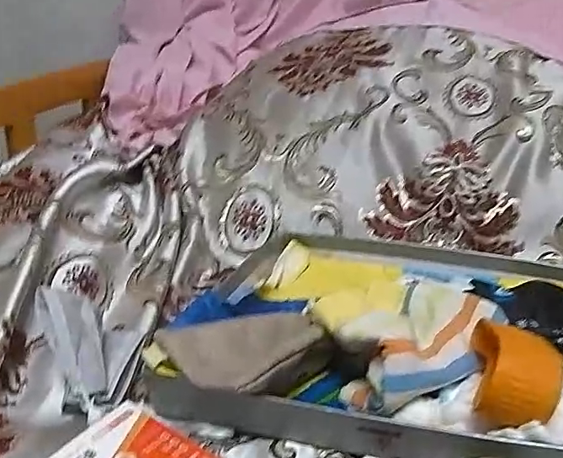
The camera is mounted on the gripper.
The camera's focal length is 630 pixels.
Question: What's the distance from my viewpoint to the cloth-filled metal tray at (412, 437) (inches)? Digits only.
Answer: 13.0

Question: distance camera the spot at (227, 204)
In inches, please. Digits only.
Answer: 25.8

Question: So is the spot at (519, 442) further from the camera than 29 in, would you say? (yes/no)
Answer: No

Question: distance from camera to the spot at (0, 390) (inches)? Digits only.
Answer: 15.6

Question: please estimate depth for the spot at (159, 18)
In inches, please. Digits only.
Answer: 46.6

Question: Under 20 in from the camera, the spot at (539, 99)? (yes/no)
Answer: No

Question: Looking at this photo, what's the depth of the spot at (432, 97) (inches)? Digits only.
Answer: 27.6

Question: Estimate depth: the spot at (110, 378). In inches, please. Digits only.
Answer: 15.9

